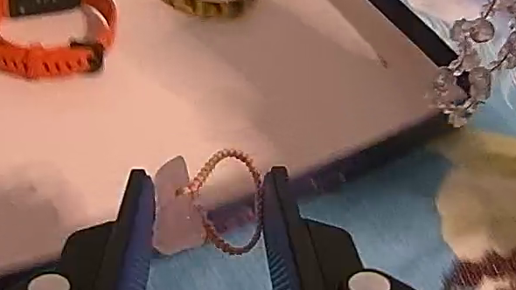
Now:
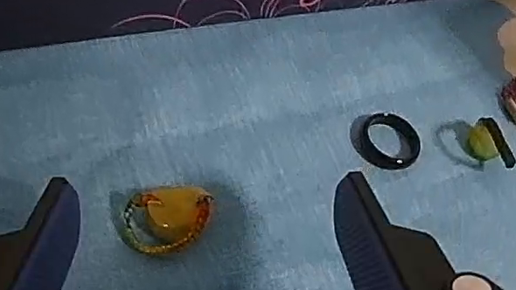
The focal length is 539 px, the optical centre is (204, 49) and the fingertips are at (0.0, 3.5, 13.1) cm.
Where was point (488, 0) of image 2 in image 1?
[426, 153]
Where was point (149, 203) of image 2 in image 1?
out of view
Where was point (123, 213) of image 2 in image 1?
out of view
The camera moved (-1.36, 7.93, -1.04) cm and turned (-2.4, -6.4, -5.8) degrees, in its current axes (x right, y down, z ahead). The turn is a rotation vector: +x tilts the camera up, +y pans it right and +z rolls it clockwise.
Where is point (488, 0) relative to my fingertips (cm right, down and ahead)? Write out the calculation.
In image 1: (426, 153)
Lens distortion: too large to triangulate
Depth by eye ≈ 25.0 cm
Right of the camera ≈ 14.6 cm
Down from the camera ≈ -2.5 cm
From the fingertips = (right, down, depth) - fingertips = (14.6, -2.5, 25.0) - (0.0, 3.5, 13.1) = (14.6, -6.0, 11.9) cm
Between the fingers? no
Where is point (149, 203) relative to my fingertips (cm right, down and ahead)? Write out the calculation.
In image 1: out of view, so can't triangulate
Depth by eye ≈ 13.7 cm
Right of the camera = (x - centre x) * depth / focal length = (149 - 204) * 13.7 / 539 = -1.4 cm
Down from the camera = (y - centre y) * depth / focal length = (203 - 49) * 13.7 / 539 = 3.9 cm
From the fingertips = (right, down, depth) - fingertips = (-1.4, 3.9, 13.7) - (0.0, 3.5, 13.1) = (-1.4, 0.4, 0.6) cm
Between the fingers? yes
